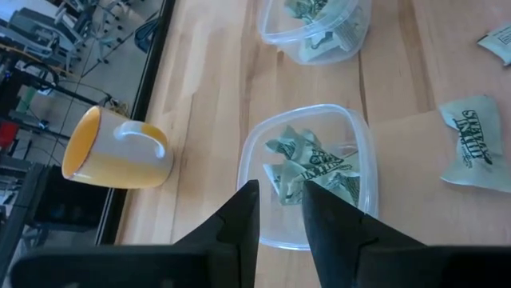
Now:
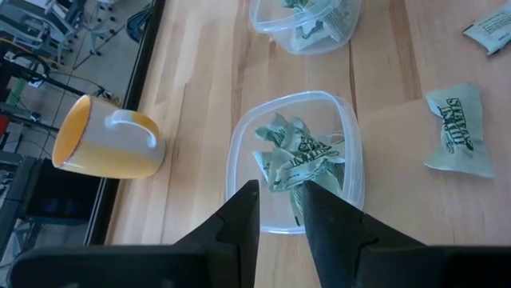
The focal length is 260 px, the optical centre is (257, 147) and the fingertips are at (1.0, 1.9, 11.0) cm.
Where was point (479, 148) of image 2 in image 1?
[498, 163]
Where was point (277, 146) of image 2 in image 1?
[288, 159]
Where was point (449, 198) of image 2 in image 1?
[467, 215]
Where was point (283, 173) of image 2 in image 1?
[294, 186]
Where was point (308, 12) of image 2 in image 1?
[318, 24]
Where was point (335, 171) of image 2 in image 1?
[348, 185]
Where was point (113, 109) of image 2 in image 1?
[122, 120]
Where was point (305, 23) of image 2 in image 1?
[314, 35]
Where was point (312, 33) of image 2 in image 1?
[321, 43]
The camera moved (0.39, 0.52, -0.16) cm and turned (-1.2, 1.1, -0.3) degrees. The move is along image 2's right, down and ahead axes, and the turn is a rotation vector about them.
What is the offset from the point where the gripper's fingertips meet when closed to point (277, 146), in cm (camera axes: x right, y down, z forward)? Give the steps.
Same point in image 1: (288, 159)
Lens distortion: small
Without the rotation = (288, 159) rotated by (1.2, -1.1, 0.3) degrees = (283, 154)
Disparity in y = 154 − 146 = 8 px, too small to triangulate
Estimated depth ≈ 18.8 cm
Right of the camera = (x − centre x) × depth ÷ focal length = (277 − 257) × 18.8 ÷ 260 = 1.4 cm
Down from the camera = (y − centre y) × depth ÷ focal length = (146 − 147) × 18.8 ÷ 260 = -0.1 cm
Offset = (right, down, depth) − fingertips = (1.4, -0.1, 18.8) − (1.0, 1.9, 11.0) = (0.4, -2.0, 7.8) cm
Between the fingers? no
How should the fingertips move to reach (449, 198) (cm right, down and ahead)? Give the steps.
Same point in image 1: (467, 215)
Lens distortion: small
Without the rotation = (467, 215) rotated by (1.2, -1.1, 0.3) degrees = (457, 209)
Disparity in y = 209 − 198 = 11 px
Pixels from centre = 209 − 147 = 62 px
Depth = (focal length × move down − pixels from centre × move ahead) ÷ disparity = (260 × 0.52 − 62 × (-0.16)) ÷ 11 = (135.2 − (-9.92)) ÷ 11 = 145.12 ÷ 11 = 13.2 cm
Right of the camera = (x − centre x) × depth ÷ focal length = (449 − 257) × 13.2 ÷ 260 = 9.7 cm
Down from the camera = (y − centre y) × depth ÷ focal length = (198 − 147) × 13.2 ÷ 260 = 2.6 cm
Offset = (right, down, depth) − fingertips = (9.7, 2.6, 13.2) − (1.0, 1.9, 11.0) = (8.7, 0.7, 2.2) cm
Between the fingers? no
